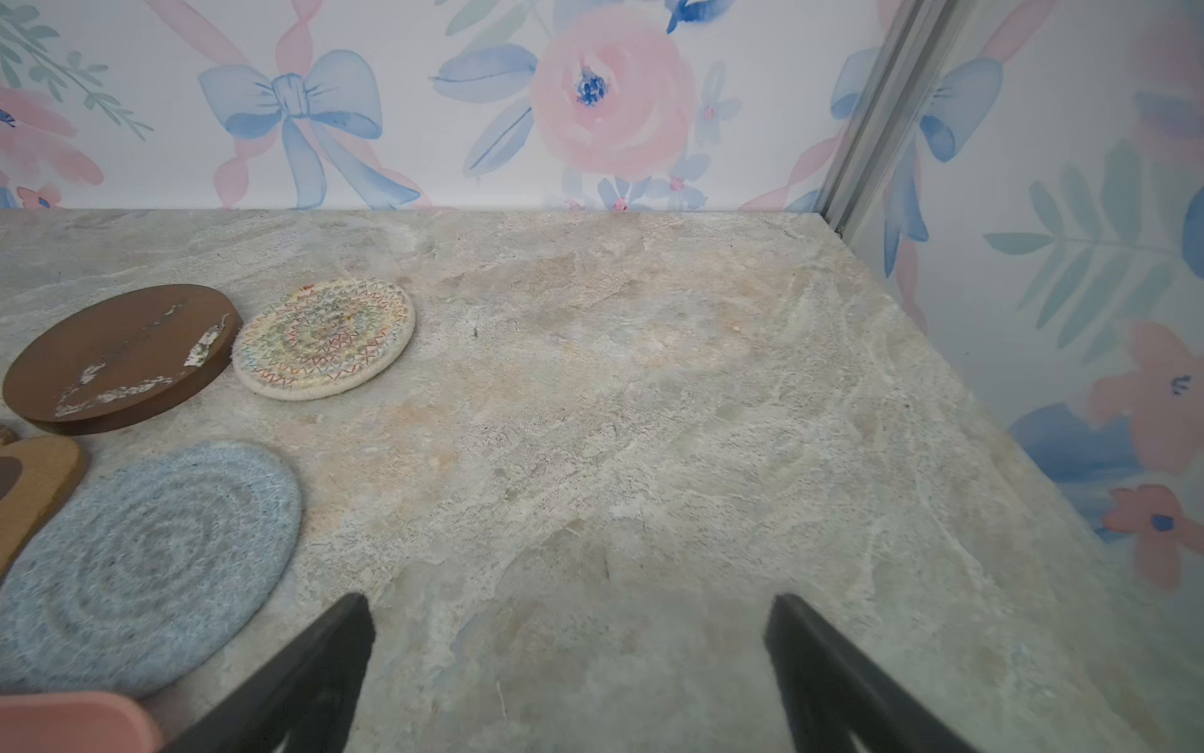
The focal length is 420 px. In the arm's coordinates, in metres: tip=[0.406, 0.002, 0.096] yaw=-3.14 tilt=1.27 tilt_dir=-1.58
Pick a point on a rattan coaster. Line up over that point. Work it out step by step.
Rattan coaster: at (328, 338)
Going straight down, the gripper lands at: (570, 703)
Gap right in the image ≈ -0.162 m
Gap up in the image ≈ 0.180 m
Image right, in the arm's axes = (cos(yaw), sin(yaw)) = (cos(-3.14), sin(-3.14)) = (-1.000, -0.002)
Image up, in the arm's axes = (-sin(yaw), cos(yaw)) = (0.002, -1.000)
Move = gap right × image right + gap up × image up = -0.162 × (-1.000, -0.002) + 0.180 × (0.002, -1.000) = (0.162, -0.180) m
New position = tip + move = (0.406, 0.002) + (0.162, -0.180) = (0.568, -0.178) m
Length of the move = √(0.162² + (-0.180)²) = 0.242 m
Lined up already (within 0.02 m)? 0.242 ≥ 0.02, so no
